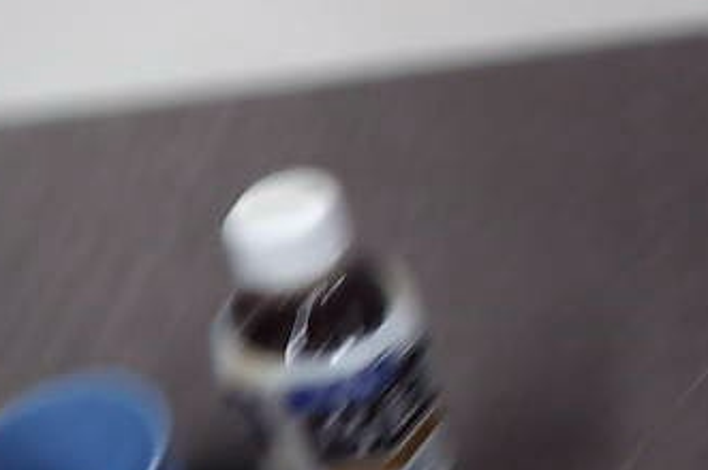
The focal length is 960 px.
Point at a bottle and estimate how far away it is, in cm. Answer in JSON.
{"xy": [321, 336], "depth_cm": 26.1}
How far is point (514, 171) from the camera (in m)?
0.596
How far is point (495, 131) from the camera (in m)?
0.638
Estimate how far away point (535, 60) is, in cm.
69.6
